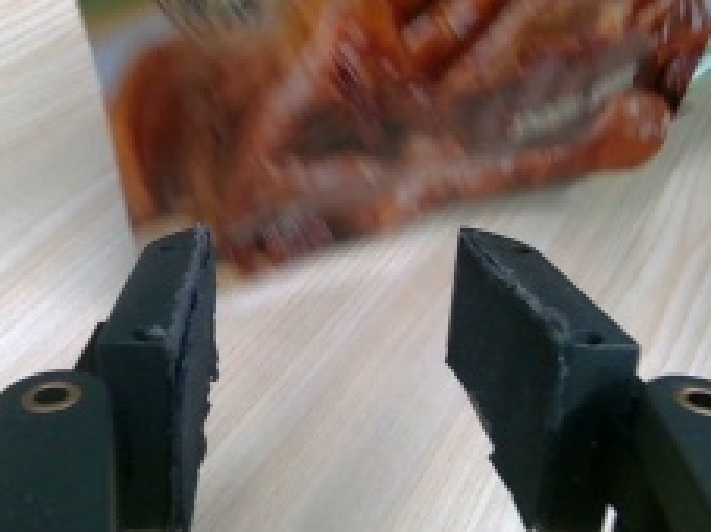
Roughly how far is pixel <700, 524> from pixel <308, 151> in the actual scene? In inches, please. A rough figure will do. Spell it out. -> Five inches.
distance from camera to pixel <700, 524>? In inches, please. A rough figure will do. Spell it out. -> Two inches.
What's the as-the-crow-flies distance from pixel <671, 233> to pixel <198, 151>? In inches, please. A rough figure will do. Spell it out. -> Seven inches.
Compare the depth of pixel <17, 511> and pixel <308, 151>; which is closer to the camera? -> Pixel <17, 511>.
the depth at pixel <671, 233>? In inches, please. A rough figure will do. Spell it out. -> Ten inches.
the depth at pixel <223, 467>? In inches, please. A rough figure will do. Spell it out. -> Six inches.
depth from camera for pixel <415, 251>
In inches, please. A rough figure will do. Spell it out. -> Nine inches.
